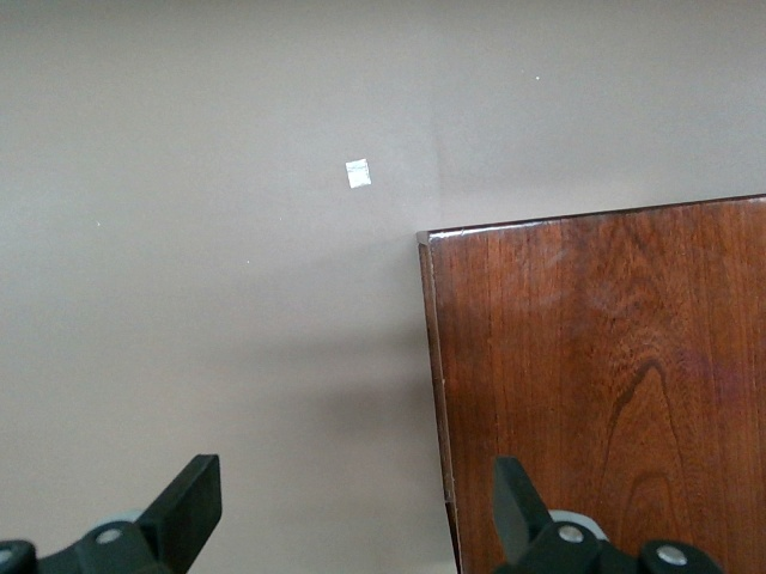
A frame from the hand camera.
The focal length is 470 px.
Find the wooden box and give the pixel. (597,383)
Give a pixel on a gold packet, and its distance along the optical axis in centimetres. I can't tell, because I don't see any gold packet.
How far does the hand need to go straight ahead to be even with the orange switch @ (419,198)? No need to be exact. I don't see any orange switch in this image.
